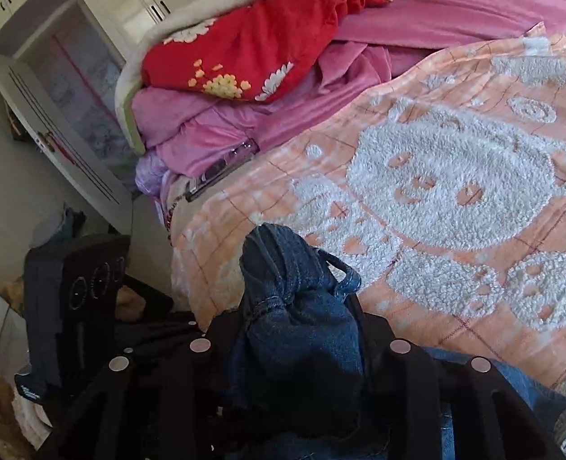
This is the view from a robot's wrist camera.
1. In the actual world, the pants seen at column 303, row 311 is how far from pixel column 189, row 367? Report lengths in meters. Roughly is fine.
roughly 0.05 meters
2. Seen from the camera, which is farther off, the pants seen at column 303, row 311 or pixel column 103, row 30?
Pixel column 103, row 30 is further.
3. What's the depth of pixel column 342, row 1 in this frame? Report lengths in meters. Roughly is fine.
It's roughly 0.33 meters from the lens.
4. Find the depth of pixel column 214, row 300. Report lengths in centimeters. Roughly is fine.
Somewhere near 27 centimeters.
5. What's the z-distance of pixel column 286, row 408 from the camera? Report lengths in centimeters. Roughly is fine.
I'd say 9 centimeters.
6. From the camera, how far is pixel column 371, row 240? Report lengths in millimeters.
220 millimeters, roughly.
